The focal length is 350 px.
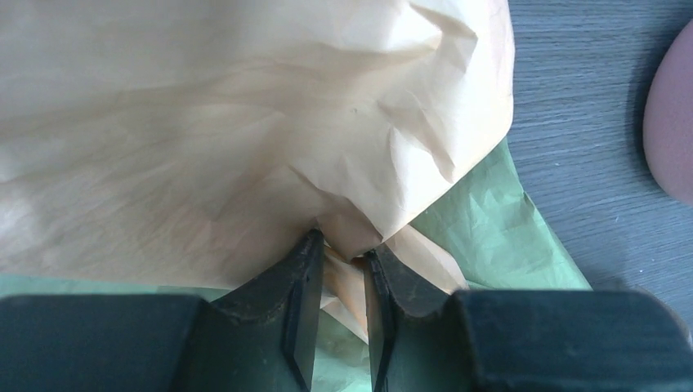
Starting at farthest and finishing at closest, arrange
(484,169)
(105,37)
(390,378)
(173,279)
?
(484,169) > (173,279) > (105,37) > (390,378)

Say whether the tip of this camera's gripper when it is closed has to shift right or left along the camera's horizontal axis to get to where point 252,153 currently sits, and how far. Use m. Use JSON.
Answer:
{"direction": "left", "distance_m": 0.035}

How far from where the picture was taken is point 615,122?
199mm

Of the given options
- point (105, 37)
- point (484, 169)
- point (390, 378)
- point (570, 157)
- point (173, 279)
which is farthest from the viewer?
point (570, 157)

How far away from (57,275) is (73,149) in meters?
0.049

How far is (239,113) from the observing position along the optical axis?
0.135 meters

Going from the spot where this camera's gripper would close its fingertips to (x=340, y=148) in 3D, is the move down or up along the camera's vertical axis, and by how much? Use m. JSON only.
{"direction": "up", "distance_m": 0.037}

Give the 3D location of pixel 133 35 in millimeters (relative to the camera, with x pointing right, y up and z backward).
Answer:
(-73, 56, -120)

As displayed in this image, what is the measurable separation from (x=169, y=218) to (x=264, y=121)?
0.054m

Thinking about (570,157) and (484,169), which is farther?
(570,157)

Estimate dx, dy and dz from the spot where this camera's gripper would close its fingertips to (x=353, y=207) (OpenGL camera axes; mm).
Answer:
(5, 15, 15)

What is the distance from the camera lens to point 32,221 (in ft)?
0.407

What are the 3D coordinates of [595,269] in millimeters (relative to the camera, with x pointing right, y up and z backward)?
(158, -46, -222)

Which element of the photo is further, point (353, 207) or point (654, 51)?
point (654, 51)

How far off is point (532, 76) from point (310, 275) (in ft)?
0.496

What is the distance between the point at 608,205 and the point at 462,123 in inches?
5.97

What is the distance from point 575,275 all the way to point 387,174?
0.520 feet

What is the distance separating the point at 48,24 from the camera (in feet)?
0.370

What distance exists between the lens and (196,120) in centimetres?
13.3

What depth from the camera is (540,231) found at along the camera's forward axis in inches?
7.60

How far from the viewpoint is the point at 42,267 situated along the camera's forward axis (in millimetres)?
130

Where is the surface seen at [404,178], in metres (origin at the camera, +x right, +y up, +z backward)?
(0.021, 0.007, -0.127)

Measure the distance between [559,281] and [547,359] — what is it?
20.6 cm

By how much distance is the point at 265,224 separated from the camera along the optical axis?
0.145 m

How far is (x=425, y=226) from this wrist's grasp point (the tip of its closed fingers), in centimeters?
4.4

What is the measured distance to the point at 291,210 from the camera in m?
0.143

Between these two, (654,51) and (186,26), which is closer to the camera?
(186,26)
